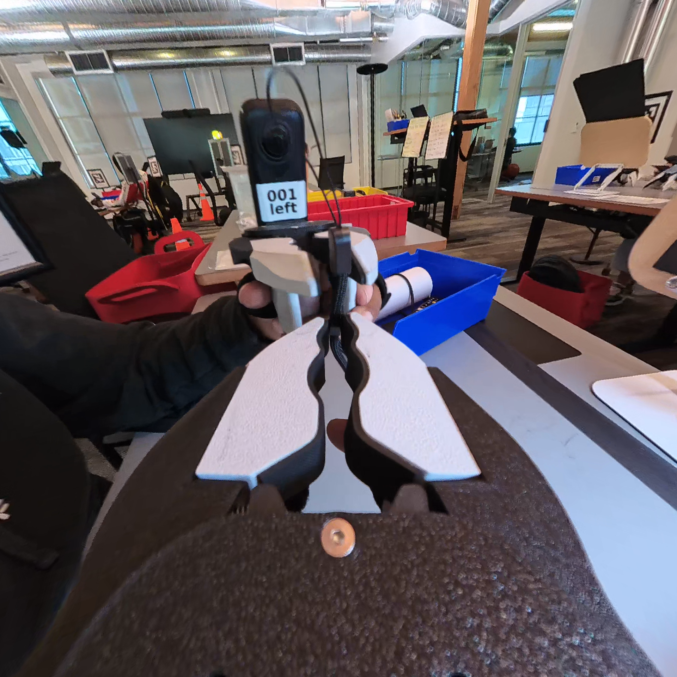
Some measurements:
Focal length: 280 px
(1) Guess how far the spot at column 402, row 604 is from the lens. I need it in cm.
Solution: 4.2 centimetres
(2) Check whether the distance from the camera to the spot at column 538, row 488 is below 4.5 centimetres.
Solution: no
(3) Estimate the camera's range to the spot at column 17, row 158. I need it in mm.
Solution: 4748 millimetres
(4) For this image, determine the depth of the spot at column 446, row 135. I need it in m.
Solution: 2.357 metres
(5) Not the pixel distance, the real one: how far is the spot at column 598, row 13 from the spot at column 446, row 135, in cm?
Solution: 319.0 centimetres
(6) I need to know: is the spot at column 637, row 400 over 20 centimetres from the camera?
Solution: yes
